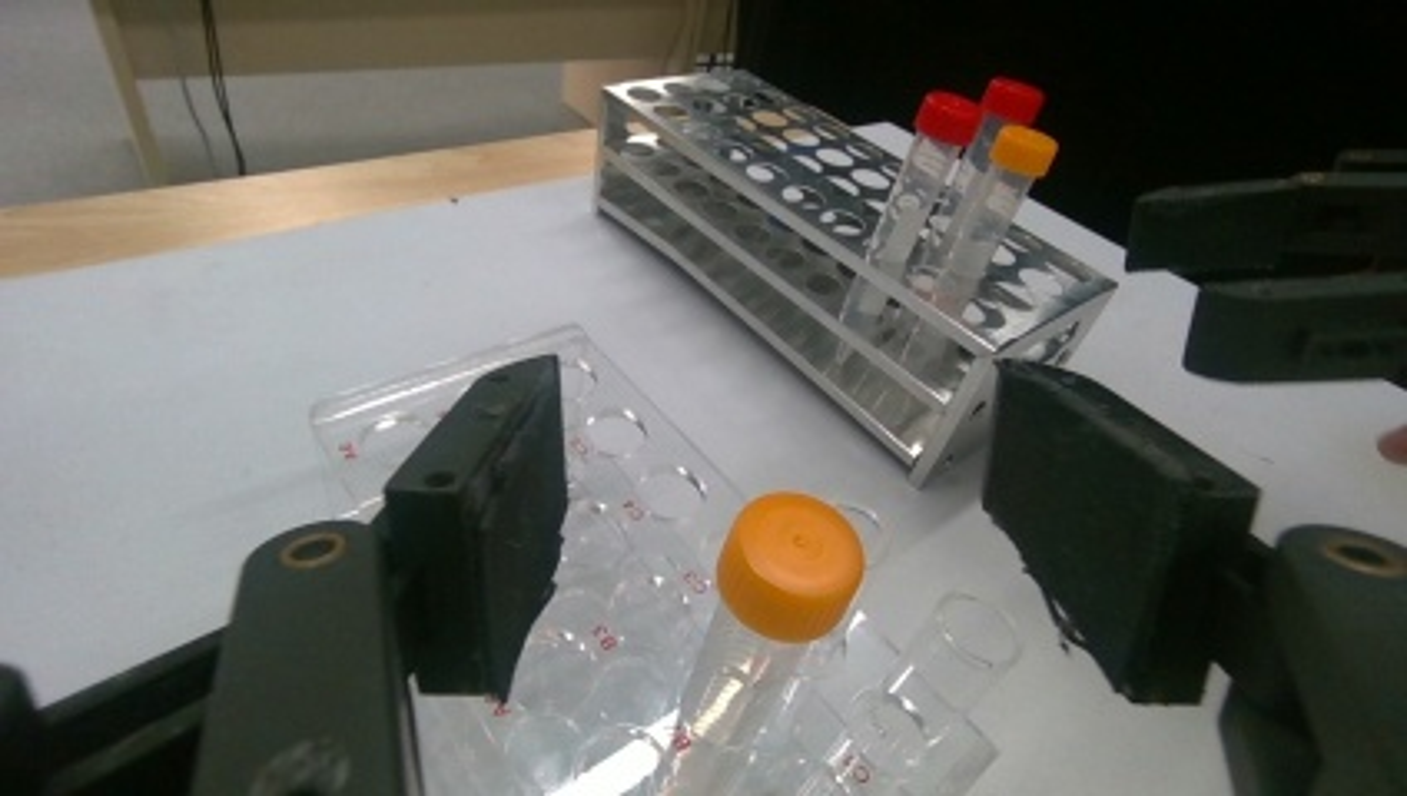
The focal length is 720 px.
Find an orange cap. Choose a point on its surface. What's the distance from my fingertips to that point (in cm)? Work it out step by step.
Where the fingertips would meet: at (767, 411), depth ≈ 11.2 cm
Orange cap: at (794, 555), depth ≈ 10.5 cm
Forward = object depth - fingertip depth = 10.5 - 11.2 = -0.7 cm
Right of the fingertips ≈ 0.3 cm
Down from the fingertips ≈ 2.1 cm
Total distance = √(forward² + right² + down²) = √((-0.7)² + 0.3² + 2.1²) = 2.2 cm
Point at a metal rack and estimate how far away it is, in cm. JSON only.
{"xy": [744, 184], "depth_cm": 31.4}
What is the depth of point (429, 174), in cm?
45.8
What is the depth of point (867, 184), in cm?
33.4
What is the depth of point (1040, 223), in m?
0.520
